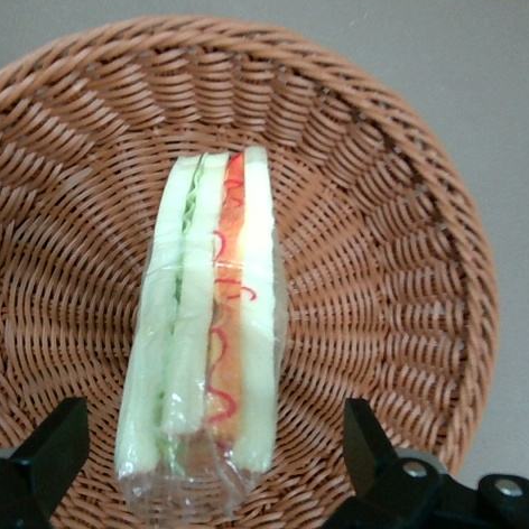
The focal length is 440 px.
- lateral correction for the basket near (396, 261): Right.
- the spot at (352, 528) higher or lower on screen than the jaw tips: Lower.
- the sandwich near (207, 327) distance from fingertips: 3 centimetres.
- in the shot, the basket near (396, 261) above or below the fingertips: Above.
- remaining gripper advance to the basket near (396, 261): 8 centimetres.
